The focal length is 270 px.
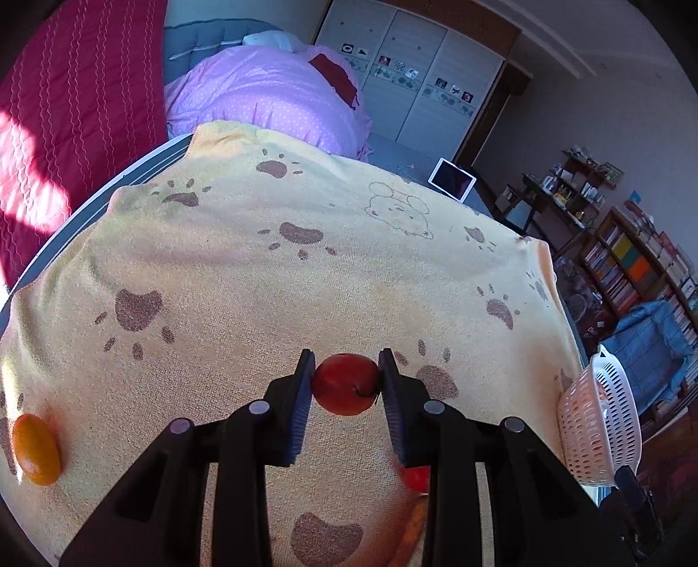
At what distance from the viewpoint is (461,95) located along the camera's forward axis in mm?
2620

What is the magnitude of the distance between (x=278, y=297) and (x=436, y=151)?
12.488 ft

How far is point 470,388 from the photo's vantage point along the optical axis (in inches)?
8.19

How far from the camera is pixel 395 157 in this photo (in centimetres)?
182.7

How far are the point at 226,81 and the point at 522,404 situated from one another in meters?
1.354

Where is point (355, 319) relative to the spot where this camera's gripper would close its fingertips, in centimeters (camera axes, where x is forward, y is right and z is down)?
(8.1, 0.7, -0.9)

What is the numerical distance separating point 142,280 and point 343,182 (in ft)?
0.923

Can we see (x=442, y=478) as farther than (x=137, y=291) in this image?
No

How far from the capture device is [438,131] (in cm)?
305.0

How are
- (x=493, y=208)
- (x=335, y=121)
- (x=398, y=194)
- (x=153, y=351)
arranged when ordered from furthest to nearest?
(x=493, y=208)
(x=335, y=121)
(x=398, y=194)
(x=153, y=351)

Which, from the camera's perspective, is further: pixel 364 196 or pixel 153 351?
pixel 364 196

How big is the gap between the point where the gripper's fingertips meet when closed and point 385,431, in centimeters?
7.6

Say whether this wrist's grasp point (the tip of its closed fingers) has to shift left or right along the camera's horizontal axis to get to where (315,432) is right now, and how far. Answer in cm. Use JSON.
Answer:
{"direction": "left", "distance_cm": 1.9}

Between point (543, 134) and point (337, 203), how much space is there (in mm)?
4197

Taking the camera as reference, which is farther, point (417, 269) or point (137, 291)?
point (417, 269)

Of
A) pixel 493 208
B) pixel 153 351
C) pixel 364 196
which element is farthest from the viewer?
pixel 493 208

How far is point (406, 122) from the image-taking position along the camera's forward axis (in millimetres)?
3052

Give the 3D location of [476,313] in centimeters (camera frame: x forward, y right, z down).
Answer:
(26.7, 14.0, 2.8)

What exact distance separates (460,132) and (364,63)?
1596 millimetres

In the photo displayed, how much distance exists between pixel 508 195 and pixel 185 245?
368.9cm

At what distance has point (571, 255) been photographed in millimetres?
1761

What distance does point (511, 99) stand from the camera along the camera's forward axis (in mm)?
3562

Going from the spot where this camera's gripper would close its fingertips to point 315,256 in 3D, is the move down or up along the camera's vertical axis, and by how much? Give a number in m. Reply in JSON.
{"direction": "up", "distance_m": 0.062}

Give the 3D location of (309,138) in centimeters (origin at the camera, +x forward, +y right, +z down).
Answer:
(79.6, -12.3, -50.2)

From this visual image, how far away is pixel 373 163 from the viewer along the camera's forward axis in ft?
4.978

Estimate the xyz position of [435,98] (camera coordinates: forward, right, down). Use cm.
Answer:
(274.5, 116.2, -248.8)

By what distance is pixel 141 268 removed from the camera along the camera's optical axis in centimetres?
17.3
